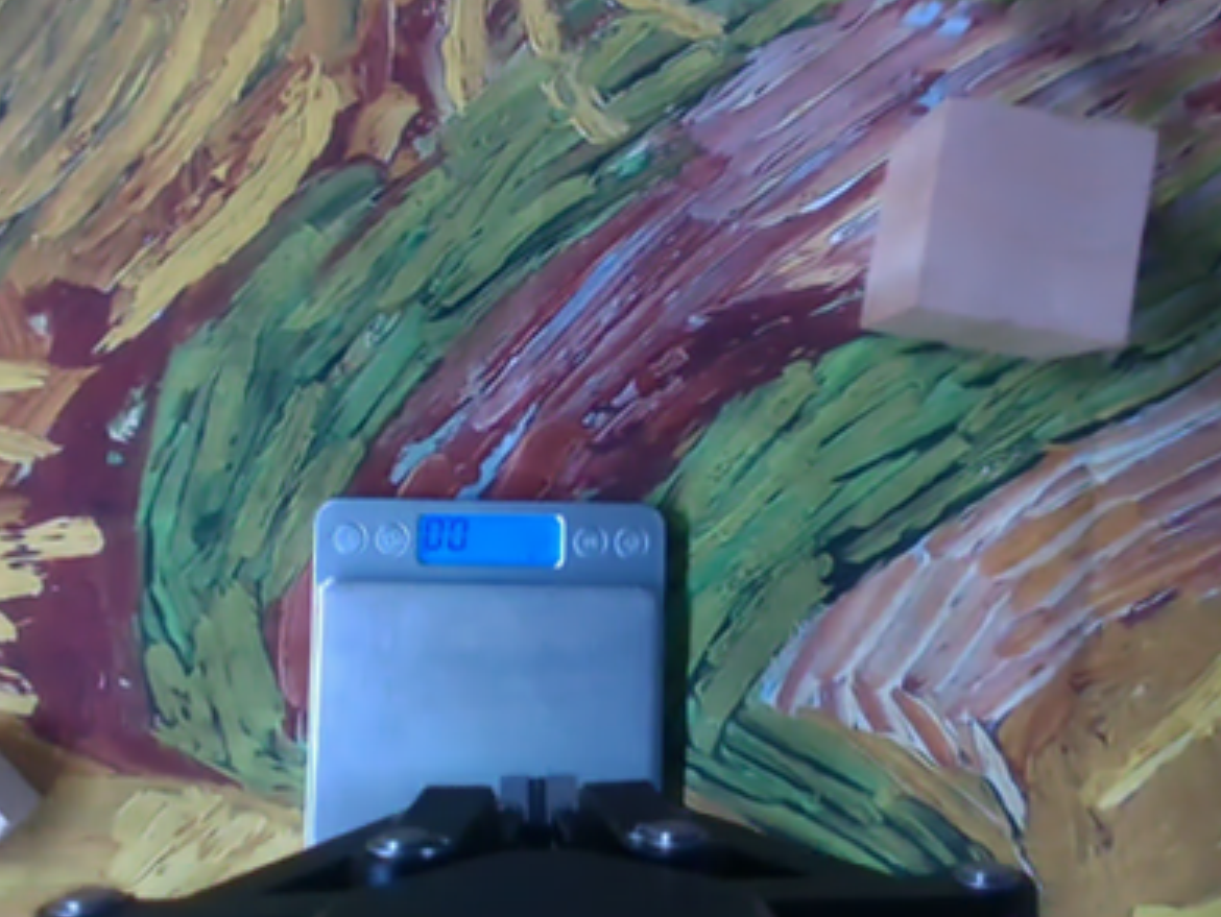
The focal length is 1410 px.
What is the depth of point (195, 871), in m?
0.426
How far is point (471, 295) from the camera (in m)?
0.435
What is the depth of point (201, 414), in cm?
43.1
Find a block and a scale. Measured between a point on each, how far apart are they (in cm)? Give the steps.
Block: at (1003, 270), depth: about 38.1 cm
Scale: at (486, 602), depth: about 41.8 cm
Gap in the image plane: about 17.0 cm
Depth gap = 41.8 - 38.1 = 3.7 cm
Total distance = sqrt(gap in the image plane^2 + depth gap^2) = sqrt(17.0^2 + 3.7^2) = 17.4 cm
